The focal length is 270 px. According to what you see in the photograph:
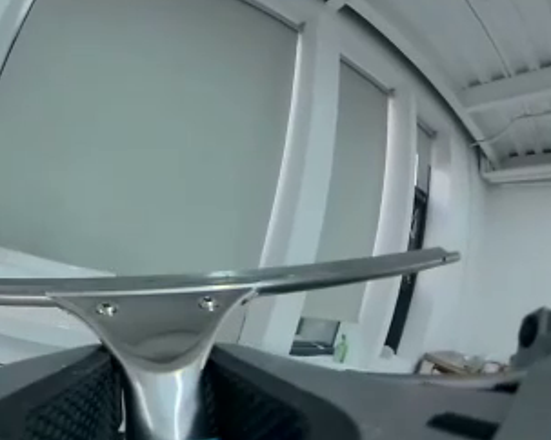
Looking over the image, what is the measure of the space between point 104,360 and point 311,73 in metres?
1.892

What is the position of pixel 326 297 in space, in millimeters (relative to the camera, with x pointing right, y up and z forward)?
(362, -523, 1979)

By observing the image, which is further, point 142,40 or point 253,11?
point 253,11

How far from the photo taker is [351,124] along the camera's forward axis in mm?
2110

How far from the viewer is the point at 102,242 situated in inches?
42.24

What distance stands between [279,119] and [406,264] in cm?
164.9

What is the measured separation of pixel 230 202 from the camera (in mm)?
1483

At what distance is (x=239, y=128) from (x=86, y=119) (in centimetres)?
82.6

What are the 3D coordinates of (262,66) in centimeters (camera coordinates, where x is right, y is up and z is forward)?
(-2.5, 94.4, 161.9)

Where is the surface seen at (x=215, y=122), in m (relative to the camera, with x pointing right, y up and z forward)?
(-0.298, 0.527, 1.420)

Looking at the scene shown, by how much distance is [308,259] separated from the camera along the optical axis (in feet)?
5.265

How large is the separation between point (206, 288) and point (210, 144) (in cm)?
139.1

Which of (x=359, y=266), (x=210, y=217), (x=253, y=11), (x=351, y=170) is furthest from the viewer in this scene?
(x=351, y=170)

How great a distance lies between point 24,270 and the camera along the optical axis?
26.37 inches

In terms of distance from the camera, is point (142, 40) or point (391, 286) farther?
point (391, 286)

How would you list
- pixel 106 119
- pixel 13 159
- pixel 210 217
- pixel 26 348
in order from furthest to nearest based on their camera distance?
pixel 210 217, pixel 106 119, pixel 13 159, pixel 26 348

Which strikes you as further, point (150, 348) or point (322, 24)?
point (322, 24)

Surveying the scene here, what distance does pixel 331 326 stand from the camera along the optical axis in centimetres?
232.8

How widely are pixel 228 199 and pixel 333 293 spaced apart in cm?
106.0

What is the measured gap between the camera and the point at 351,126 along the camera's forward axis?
211.0cm

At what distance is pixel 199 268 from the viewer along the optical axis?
1.383 m

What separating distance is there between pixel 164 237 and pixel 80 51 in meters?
1.041

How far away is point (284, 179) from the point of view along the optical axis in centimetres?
167.6
